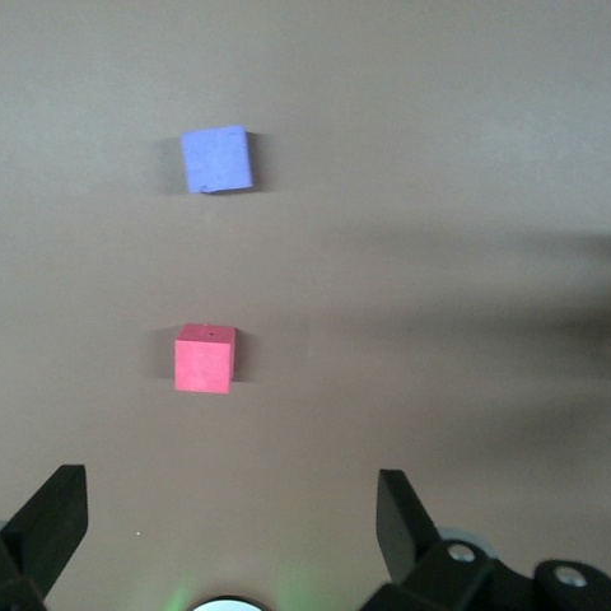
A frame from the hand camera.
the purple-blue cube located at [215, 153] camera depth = 48.3 cm
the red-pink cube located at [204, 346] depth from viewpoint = 53.6 cm
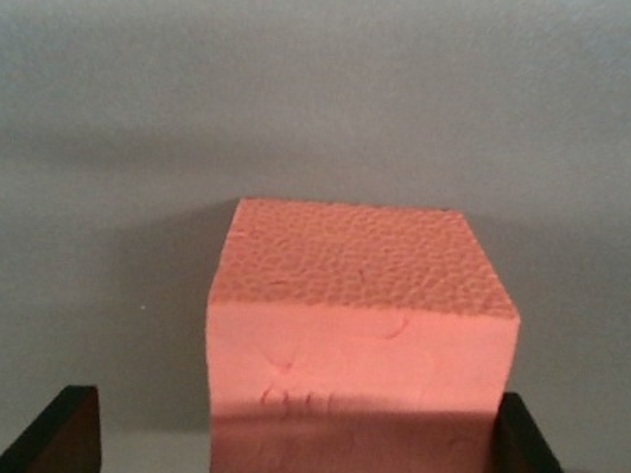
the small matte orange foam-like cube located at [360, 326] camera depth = 12.0 cm
